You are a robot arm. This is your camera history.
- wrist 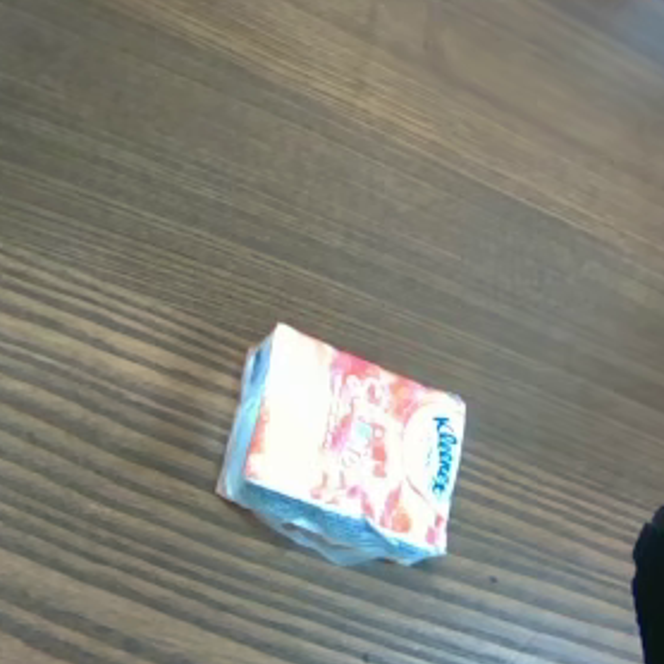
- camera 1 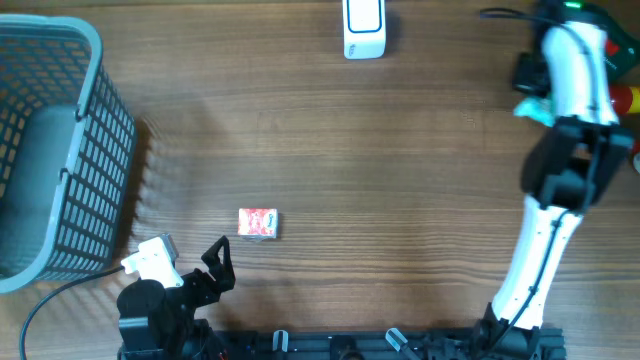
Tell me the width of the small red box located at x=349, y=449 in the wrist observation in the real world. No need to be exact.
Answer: Roughly 7cm.
